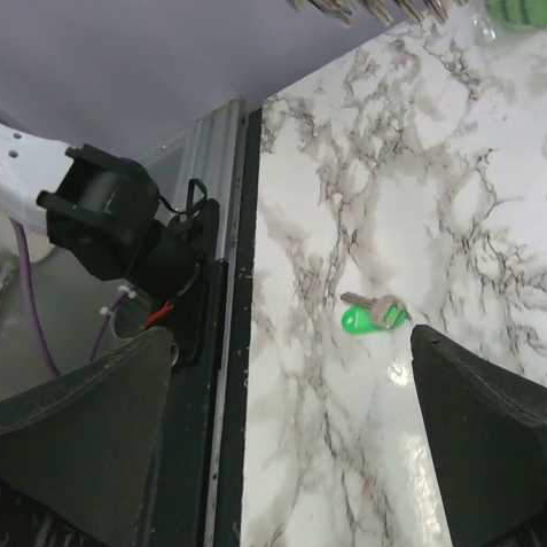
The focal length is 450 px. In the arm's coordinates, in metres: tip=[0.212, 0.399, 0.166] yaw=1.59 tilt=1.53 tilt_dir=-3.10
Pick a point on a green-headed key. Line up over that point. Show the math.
Green-headed key: at (364, 317)
Going straight down, the gripper lands at: (423, 455)
Error right in the picture ≈ -0.026 m
Error up in the picture ≈ 0.100 m
Picture right, in the arm's axes = (cos(yaw), sin(yaw)) = (cos(1.59), sin(1.59)) = (-0.019, 1.000)
Picture up, in the arm's axes = (-sin(yaw), cos(yaw)) = (-1.000, -0.019)
Move = error right × picture right + error up × picture up = -0.026 × (-0.019, 1.000) + 0.100 × (-1.000, -0.019) = (-0.100, -0.028) m
Goal = tip + move = (0.212, 0.399) + (-0.100, -0.028) = (0.112, 0.371) m
Length of the move = √((-0.100)² + (-0.028)²) = 0.104 m
Lined up to begin with (within 0.02 m)? 0.104 ≥ 0.02, so no
